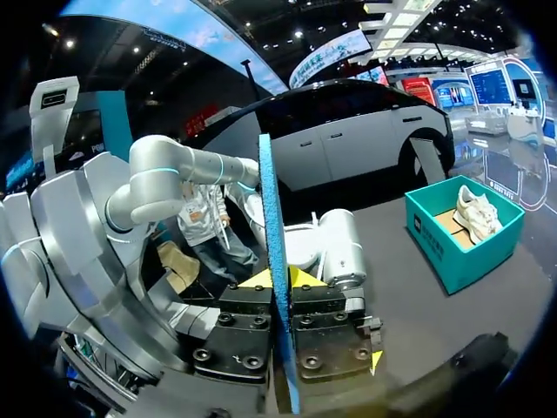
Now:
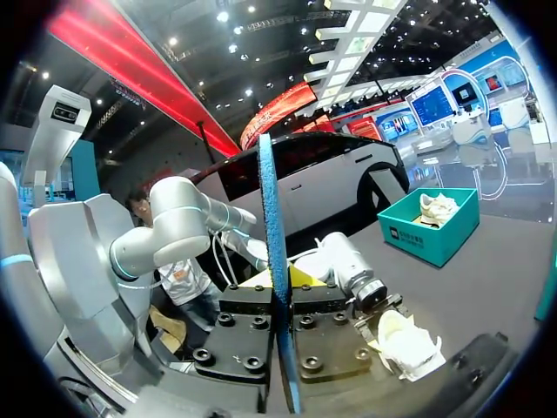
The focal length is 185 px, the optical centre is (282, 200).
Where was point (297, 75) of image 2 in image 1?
[351, 22]
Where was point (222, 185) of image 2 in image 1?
[258, 123]
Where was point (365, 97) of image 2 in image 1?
[423, 57]
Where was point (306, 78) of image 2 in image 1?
[361, 27]
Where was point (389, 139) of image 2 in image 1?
[443, 107]
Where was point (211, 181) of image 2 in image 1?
[247, 120]
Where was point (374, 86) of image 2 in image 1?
[433, 49]
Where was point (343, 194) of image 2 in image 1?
[384, 153]
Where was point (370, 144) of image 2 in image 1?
[422, 106]
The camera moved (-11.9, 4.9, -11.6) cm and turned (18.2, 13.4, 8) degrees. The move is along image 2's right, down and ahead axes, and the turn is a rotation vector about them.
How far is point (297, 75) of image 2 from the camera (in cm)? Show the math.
Match in image 1: (351, 22)
Lens distortion: too large to triangulate
Estimated depth ≈ 590.5 cm
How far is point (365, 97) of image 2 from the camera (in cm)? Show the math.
Match in image 1: (423, 57)
Lens distortion: too large to triangulate
Estimated depth ≈ 696.6 cm
